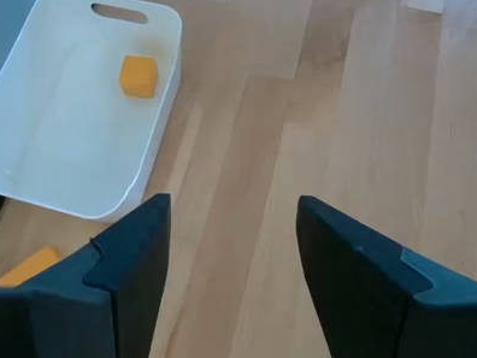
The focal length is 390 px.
The white bin near (23, 147) lies ahead of the gripper tips, along the gripper axis, by 0.269 m.
The left-right offset of the white bin near (23, 147) with respect to the end effector is 0.188 m left.
